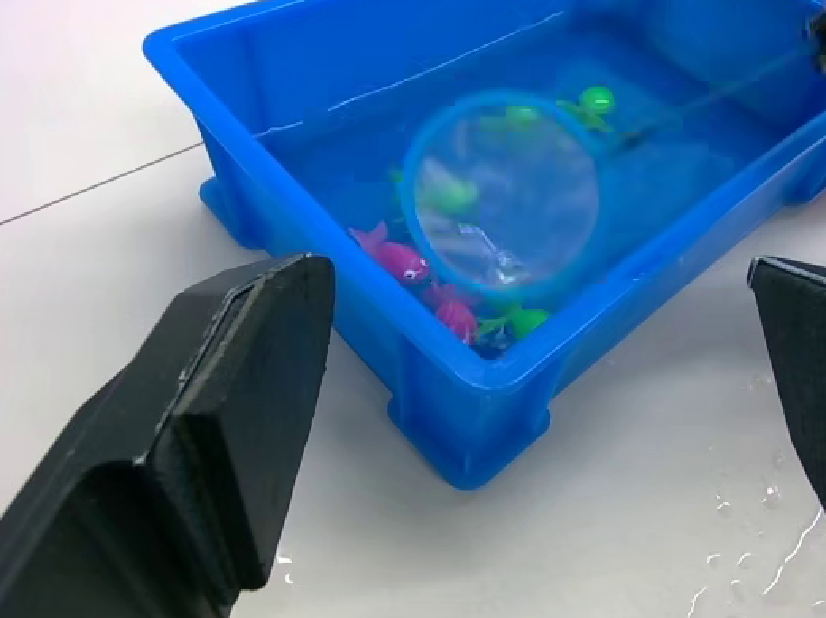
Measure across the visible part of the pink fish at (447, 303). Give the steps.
Real size ≈ 2.4 cm
Endpoints: (429, 288), (477, 327)
Size in the image = √((477 - 429)² + (327 - 288)²) = 62 px
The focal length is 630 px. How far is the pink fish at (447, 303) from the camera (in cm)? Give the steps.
Depth = focal length · real size / size in the image = 630 · 2.4 / 62 = 24.4 cm
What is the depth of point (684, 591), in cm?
21.5
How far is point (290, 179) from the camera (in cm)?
19.8
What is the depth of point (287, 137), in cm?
28.9
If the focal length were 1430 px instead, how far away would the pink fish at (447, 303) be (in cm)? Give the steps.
Depth = focal length · real size / size in the image = 1430 · 2.4 / 62 = 55.4 cm
